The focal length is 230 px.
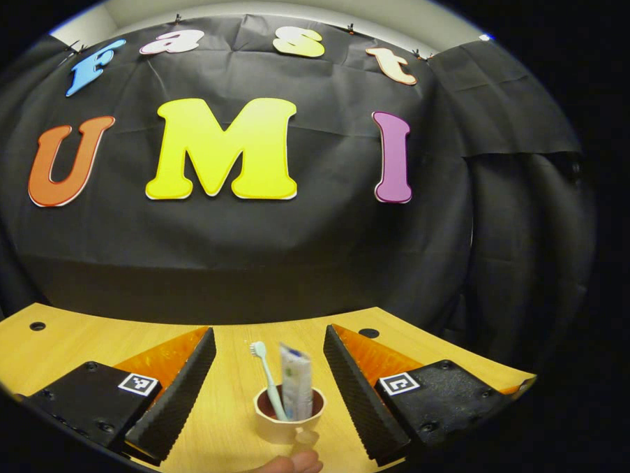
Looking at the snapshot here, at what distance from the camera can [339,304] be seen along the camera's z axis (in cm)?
58.6

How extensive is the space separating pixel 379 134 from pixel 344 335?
602mm

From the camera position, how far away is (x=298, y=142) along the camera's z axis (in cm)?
50.9

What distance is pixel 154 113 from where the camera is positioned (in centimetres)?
35.0

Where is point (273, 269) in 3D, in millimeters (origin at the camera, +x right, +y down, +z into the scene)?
(-92, 85, 495)

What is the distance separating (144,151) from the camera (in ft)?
1.16

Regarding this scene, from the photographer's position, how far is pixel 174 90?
1.181 feet

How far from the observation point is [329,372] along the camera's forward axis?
0.33 metres

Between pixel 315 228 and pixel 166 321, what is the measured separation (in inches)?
17.17

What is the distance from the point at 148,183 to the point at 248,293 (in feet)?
1.19

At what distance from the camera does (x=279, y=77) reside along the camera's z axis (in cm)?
47.4

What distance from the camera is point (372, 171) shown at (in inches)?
21.97

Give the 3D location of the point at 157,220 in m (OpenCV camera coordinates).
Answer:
(-0.322, -0.040, 0.377)

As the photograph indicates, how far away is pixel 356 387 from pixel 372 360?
0.02 metres

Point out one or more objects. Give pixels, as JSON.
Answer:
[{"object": "beige cup", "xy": [287, 417]}, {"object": "wooden desktop", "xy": [60, 346]}, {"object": "white toothbrush", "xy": [266, 374]}, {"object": "white toothpaste tube", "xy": [296, 382]}]

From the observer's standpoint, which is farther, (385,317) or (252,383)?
(385,317)

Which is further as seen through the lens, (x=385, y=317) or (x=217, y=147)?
(x=385, y=317)

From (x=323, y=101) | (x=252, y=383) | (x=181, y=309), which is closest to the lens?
(x=252, y=383)
